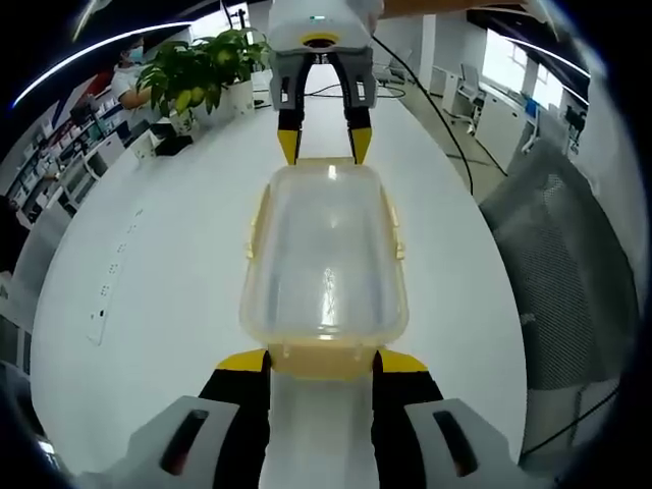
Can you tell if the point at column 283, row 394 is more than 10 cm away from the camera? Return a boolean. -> True
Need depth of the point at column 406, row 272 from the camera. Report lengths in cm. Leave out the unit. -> 21.7
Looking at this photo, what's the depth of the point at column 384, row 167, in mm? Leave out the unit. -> 323
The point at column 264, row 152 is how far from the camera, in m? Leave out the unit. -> 0.367
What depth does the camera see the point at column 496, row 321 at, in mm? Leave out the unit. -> 174
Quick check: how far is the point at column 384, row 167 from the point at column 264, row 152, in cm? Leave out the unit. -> 22.1
